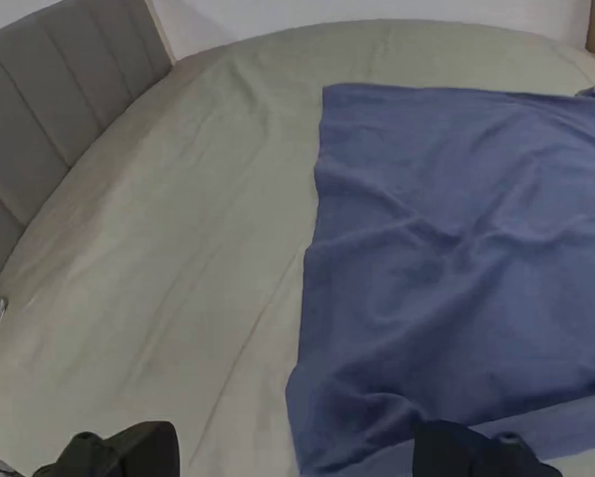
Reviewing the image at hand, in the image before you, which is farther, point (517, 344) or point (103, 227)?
point (103, 227)

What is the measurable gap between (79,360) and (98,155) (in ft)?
1.451

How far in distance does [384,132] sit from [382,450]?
31.6 centimetres

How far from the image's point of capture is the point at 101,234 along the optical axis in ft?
1.076

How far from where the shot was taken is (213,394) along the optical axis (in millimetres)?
183

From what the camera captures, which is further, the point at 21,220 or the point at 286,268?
the point at 21,220

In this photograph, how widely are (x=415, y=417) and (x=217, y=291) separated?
0.169 meters

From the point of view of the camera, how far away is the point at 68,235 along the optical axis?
351 mm

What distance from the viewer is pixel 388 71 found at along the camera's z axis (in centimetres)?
47.8

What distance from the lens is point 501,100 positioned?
0.375m

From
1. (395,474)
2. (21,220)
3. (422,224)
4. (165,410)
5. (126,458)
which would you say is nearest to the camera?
(126,458)

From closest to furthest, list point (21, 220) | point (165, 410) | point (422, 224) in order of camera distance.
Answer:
point (165, 410), point (422, 224), point (21, 220)

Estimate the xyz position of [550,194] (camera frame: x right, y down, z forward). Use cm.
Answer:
(24.2, -5.3, 23.9)

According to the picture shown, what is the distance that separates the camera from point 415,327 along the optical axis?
0.575ft

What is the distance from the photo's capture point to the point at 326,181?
0.299 m

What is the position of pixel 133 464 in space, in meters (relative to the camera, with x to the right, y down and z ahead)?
(-0.045, 0.059, 0.062)

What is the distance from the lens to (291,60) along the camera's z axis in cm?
60.2

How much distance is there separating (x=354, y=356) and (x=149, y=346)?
0.156 metres

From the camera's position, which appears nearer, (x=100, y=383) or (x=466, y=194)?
(x=100, y=383)

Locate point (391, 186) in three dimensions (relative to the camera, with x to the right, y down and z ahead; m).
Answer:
(0.085, -0.049, 0.278)

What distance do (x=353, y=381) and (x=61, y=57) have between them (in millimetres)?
785

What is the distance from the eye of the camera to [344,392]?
159 millimetres

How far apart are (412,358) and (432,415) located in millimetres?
36
